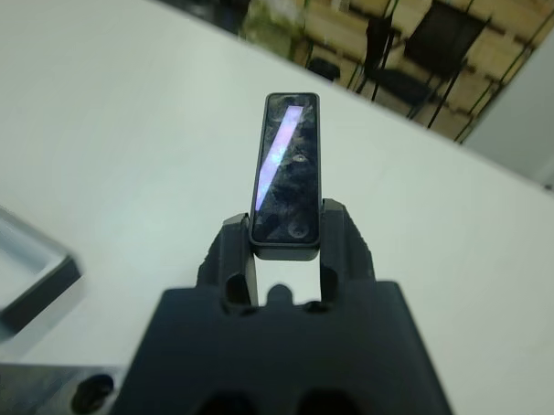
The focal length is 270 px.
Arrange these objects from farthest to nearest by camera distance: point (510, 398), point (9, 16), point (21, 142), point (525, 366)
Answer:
point (9, 16), point (21, 142), point (525, 366), point (510, 398)

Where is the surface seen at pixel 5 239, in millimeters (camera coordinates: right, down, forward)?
(-166, 20, 167)

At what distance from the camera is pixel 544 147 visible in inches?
77.87

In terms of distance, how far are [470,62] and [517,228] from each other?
2320 mm

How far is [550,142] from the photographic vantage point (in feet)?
6.37

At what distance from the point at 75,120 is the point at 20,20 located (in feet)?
0.97

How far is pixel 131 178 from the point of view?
0.832 feet

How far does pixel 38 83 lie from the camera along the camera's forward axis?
318mm

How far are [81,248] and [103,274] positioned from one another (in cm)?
2.8

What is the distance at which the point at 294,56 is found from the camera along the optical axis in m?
2.33

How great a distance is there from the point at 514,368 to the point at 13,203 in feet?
1.40

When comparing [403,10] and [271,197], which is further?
[403,10]

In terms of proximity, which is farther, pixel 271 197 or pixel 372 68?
pixel 372 68

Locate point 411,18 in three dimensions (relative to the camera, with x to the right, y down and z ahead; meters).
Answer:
(1.008, -1.410, 2.060)

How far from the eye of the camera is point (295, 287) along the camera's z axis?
217mm

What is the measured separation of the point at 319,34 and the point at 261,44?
1.652 ft

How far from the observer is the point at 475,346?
0.22m

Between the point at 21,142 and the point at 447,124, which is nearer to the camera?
the point at 21,142

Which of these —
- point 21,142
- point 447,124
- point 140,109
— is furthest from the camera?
point 447,124

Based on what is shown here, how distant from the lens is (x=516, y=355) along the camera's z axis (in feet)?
0.73

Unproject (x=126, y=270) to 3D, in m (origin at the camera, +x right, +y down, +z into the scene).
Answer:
(-0.106, 0.044, 0.193)

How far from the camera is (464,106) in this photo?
2196mm

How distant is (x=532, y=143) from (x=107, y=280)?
281.6cm
